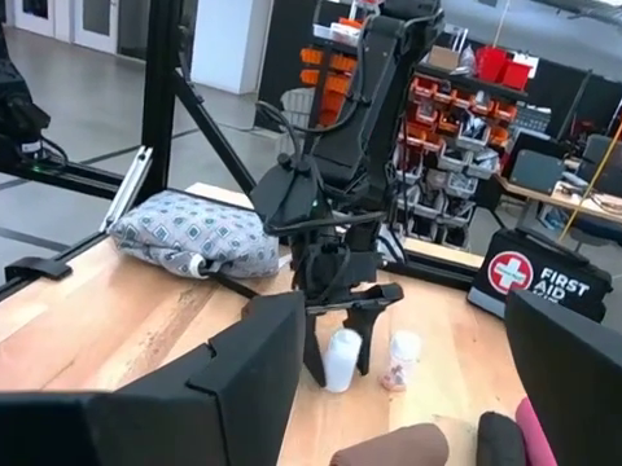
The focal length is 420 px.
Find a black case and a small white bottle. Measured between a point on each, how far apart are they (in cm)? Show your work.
Black case: pixel (533, 264), depth ≈ 61.8 cm
Small white bottle: pixel (406, 342), depth ≈ 46.1 cm
Gap in the image plane ≈ 21.7 cm
Depth gap = 61.8 - 46.1 = 15.7 cm
Straight-line distance = sqrt(gap in the image plane^2 + depth gap^2) = sqrt(21.7^2 + 15.7^2) = 26.8 cm
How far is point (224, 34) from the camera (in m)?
4.558
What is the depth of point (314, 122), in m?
2.641
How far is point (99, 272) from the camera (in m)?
0.517
